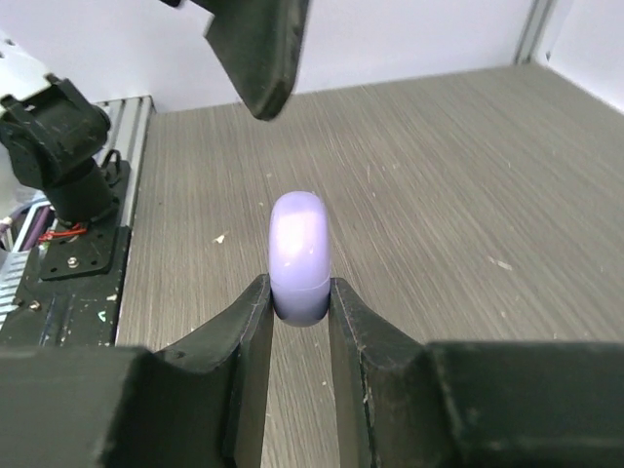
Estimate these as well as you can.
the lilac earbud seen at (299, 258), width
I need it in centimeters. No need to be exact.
2 centimetres
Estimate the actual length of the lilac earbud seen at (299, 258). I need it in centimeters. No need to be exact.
5 centimetres
